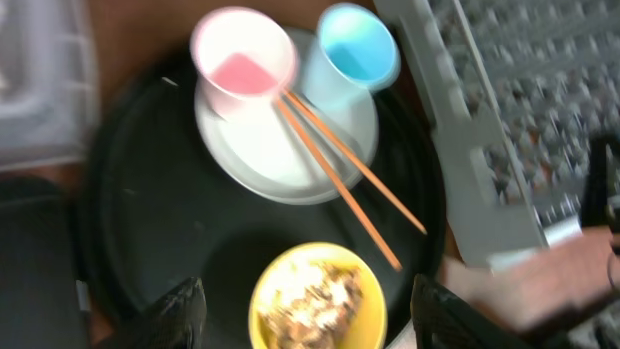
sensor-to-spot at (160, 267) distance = 28.4 centimetres
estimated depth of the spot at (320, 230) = 33.8 centimetres
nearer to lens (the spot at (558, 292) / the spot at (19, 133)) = the spot at (19, 133)
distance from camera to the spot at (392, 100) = 38.9 centimetres
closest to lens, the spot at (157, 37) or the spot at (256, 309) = the spot at (256, 309)
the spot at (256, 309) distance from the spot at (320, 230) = 10.0 centimetres
